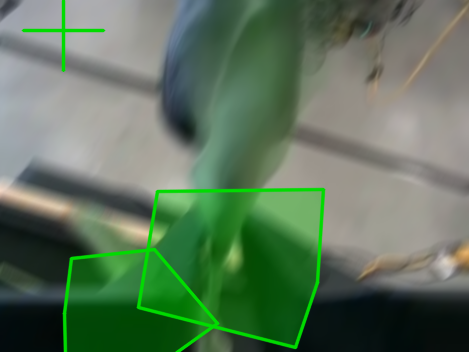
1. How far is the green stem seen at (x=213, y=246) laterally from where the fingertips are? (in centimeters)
left: 0.6 cm
